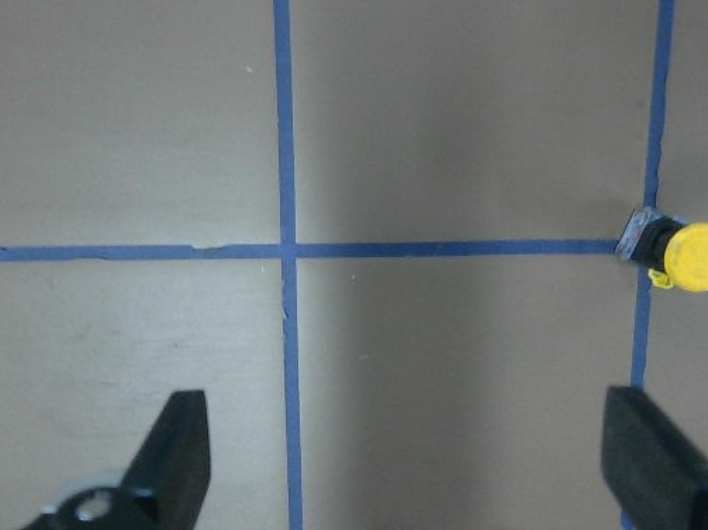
Along the tool's pointing axis, how far past the tip is the cap?
1: 0.420 m
2: 0.208 m
2

Is the cap right of the gripper or left of it?
1: right
2: left
1

